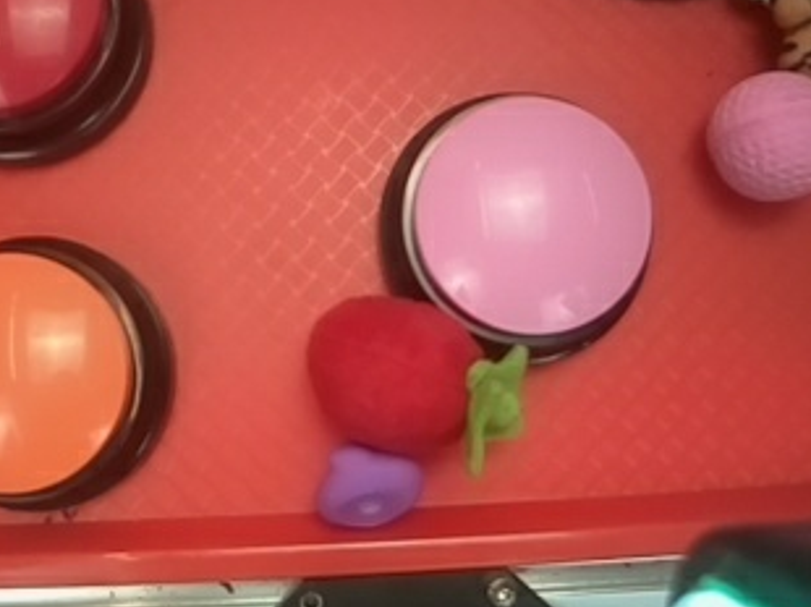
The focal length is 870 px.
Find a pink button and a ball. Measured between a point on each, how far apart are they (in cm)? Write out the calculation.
Pink button: pixel (529, 218), depth ≈ 25.2 cm
Ball: pixel (778, 139), depth ≈ 26.3 cm
Gap across the image ≈ 8.5 cm
Depth gap = 26.3 - 25.2 = 1.1 cm
Total distance = √(gap across the image² + depth gap²) = √(8.5² + 1.1²) = 8.6 cm
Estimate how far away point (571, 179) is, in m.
0.253
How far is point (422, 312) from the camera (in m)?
0.245
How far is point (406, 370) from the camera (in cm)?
24.0
